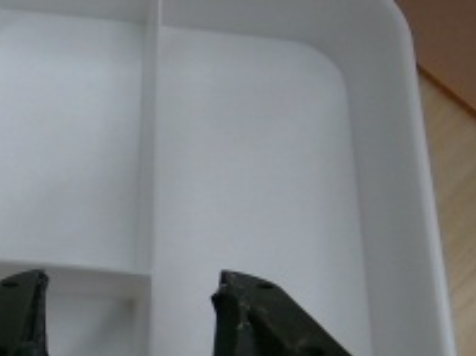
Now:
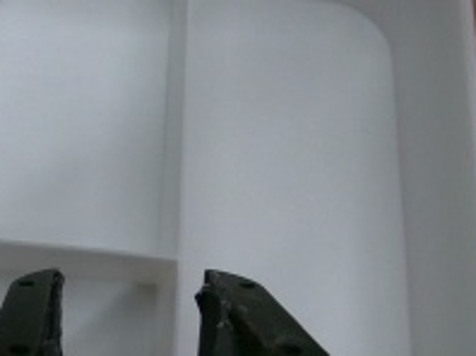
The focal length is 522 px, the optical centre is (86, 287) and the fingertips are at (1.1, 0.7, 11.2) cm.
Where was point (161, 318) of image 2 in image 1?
[138, 333]
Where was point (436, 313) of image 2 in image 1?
[393, 324]
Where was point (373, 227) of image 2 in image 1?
[333, 244]
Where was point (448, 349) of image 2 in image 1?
out of view
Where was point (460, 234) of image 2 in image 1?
[410, 249]
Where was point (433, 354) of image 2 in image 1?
out of view
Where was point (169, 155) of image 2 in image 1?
[142, 177]
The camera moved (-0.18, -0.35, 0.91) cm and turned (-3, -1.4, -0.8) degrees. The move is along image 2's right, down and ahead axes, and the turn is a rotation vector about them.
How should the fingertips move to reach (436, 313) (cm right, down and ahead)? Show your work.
Same point in image 1: (393, 324)
Lens distortion: small
With the camera's turn undone = (393, 324) rotated by (3, 1.4, 0.8) degrees = (409, 301)
Disparity in x = 409 - 436 = -27 px
Pixels from centre = 409 - 86 = 323 px
Depth = (focal length * move right - pixels from centre * move ahead) / disparity = (522 * (-0.18) - 323 * 0.91) / (-27) = (-93.96 - 293.93) / (-27) = -387.89 / (-27) = 14.4 cm
Right of the camera = (x - centre x) * depth / focal length = (436 - 86) * 14.4 / 522 = 9.7 cm
Down from the camera = (y - centre y) * depth / focal length = (313 - 287) * 14.4 / 522 = 0.7 cm
Offset = (right, down, depth) - fingertips = (9.7, 0.7, 14.4) - (1.1, 0.7, 11.2) = (8.6, 0.0, 3.2) cm
Would closing now pinch that exact spot? no
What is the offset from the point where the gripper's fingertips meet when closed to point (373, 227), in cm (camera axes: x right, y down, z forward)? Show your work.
Same point in image 1: (333, 244)
Lens distortion: small
With the camera's turn undone = (333, 244) rotated by (3, 1.4, 0.8) degrees = (351, 219)
Disparity in x = 351 - 373 = -22 px
Pixels from centre = 351 - 86 = 265 px
Depth = (focal length * move right - pixels from centre * move ahead) / disparity = (522 * (-0.18) - 265 * 0.91) / (-22) = (-93.96 - 241.15) / (-22) = -335.11 / (-22) = 15.2 cm
Right of the camera = (x - centre x) * depth / focal length = (373 - 86) * 15.2 / 522 = 8.4 cm
Down from the camera = (y - centre y) * depth / focal length = (227 - 287) * 15.2 / 522 = -1.7 cm
Offset = (right, down, depth) - fingertips = (8.4, -1.7, 15.2) - (1.1, 0.7, 11.2) = (7.3, -2.4, 4.0) cm
Would closing now pinch that exact spot? no
